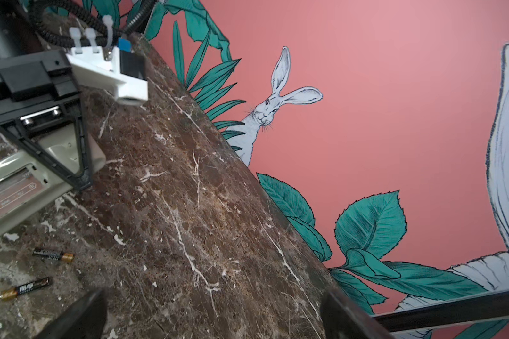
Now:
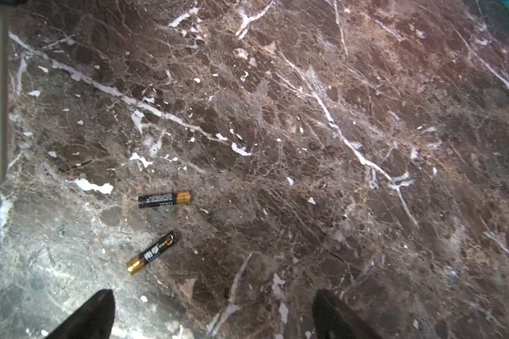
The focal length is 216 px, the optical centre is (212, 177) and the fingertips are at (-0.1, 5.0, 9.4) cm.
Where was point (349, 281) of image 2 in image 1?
out of view
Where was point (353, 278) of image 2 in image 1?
out of view
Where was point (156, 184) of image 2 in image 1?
[52, 244]
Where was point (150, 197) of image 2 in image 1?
[43, 250]
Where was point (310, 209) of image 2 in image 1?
[152, 289]
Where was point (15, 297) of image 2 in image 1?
out of view
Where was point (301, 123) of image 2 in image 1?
[162, 236]
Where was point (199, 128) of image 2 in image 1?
[97, 220]
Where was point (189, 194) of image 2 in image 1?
[72, 256]
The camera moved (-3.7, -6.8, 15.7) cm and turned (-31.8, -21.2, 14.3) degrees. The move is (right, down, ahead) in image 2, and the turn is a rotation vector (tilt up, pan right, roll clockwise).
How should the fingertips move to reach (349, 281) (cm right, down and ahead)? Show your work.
Match in image 1: out of view, so can't triangulate
Estimated depth ≈ 20.6 cm
Right of the camera ≈ 13.1 cm
Down from the camera ≈ 9.2 cm
From the fingertips = (right, down, depth) − fingertips = (13.1, 9.2, 20.6) − (-0.1, 5.0, 9.4) = (13.2, 4.2, 11.2) cm
If I closed now, would that point be between the fingertips? no
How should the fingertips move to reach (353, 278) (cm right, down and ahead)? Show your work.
Match in image 1: out of view, so can't triangulate
Estimated depth ≈ 20.7 cm
Right of the camera ≈ 13.5 cm
Down from the camera ≈ 9.0 cm
From the fingertips = (right, down, depth) − fingertips = (13.5, 9.0, 20.7) − (-0.1, 5.0, 9.4) = (13.6, 4.0, 11.3) cm
If I closed now, would that point be between the fingertips? no
